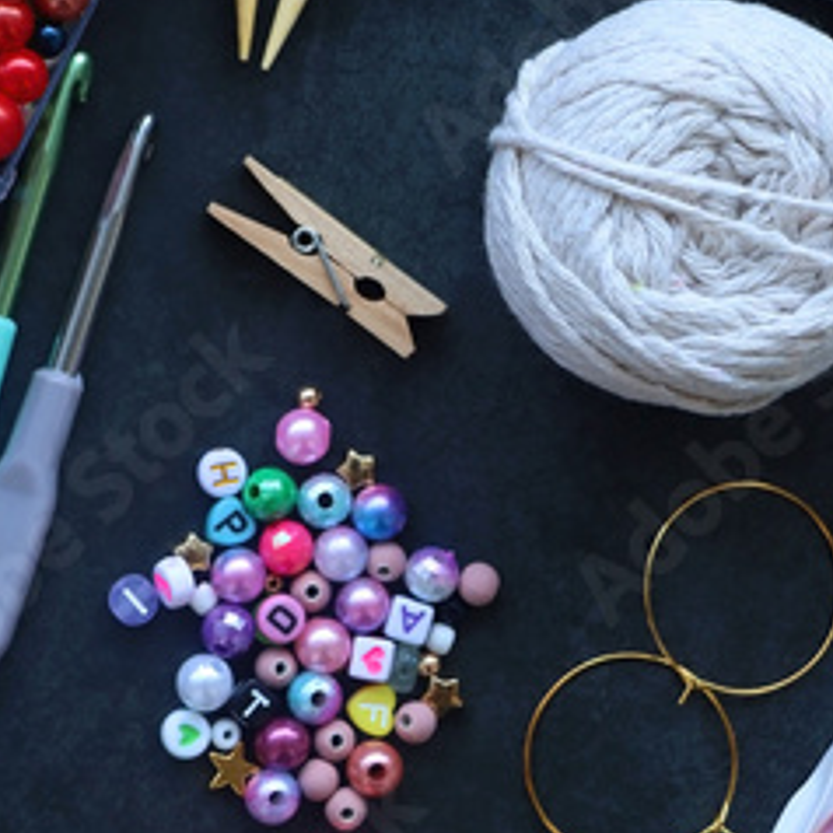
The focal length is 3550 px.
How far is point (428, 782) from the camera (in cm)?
62.6
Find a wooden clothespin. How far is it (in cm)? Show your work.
Location: (334, 264)
Opposite edges: (211, 204), (411, 334)
Span in pixels = sqrt((411 - 211)^2 + (334 - 204)^2) = 239 px
Real span ≈ 4.2 cm
Distance = focal length * real span / span in pixels = 3550 * 4.2 / 239 = 62.4 cm
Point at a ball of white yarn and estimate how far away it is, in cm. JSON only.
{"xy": [698, 204], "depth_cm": 58.7}
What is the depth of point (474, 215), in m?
0.63
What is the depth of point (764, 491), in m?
0.63
